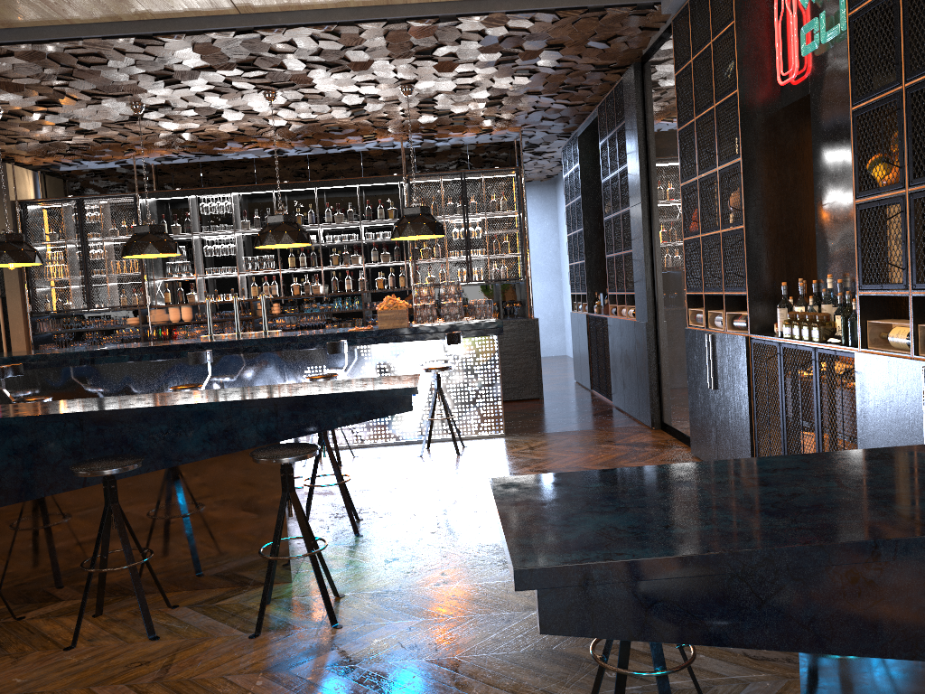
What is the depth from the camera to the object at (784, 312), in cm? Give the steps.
Edges: (787, 282), (777, 334)
Physical size across the view ≈ 31.4 cm
Apparent size = √((787 - 777)² + (334 - 282)²) = 53 px
Focal length ≈ 800 px
Depth = focal length × physical size / apparent size = 800 × 31.4 / 53 = 474.0 cm
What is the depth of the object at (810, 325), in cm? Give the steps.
Edges: (810, 312), (810, 340)
Physical size across the view ≈ 15.9 cm
Apparent size = 340 - 312 = 28 px
Depth = focal length × physical size / apparent size = 800 × 15.9 / 28 = 454.3 cm
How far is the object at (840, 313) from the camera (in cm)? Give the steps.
Edges: (840, 292), (840, 334)
Physical size across the view ≈ 22.7 cm
Apparent size = 334 - 292 = 42 px
Depth = focal length × physical size / apparent size = 800 × 22.7 / 42 = 432.4 cm
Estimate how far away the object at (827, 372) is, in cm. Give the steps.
Edges: (800, 370), (854, 370)
Physical size across the view ≈ 33.3 cm
Apparent size = 854 - 800 = 54 px
Depth = focal length × physical size / apparent size = 800 × 33.3 / 54 = 493.3 cm
